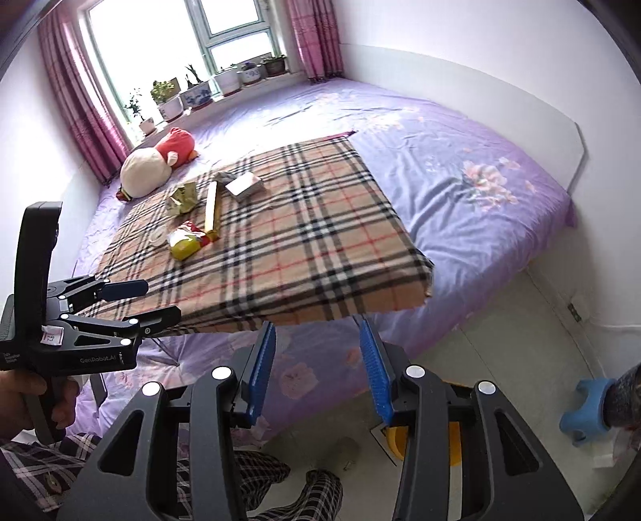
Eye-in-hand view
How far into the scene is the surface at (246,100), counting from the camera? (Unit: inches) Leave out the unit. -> 60.7
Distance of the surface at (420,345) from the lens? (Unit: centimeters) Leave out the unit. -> 48.1
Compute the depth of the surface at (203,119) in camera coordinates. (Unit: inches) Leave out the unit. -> 58.6
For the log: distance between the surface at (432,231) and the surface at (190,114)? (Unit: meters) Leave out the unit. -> 1.823
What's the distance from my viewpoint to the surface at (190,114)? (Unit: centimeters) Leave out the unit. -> 140.9
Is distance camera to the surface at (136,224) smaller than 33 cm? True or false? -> false
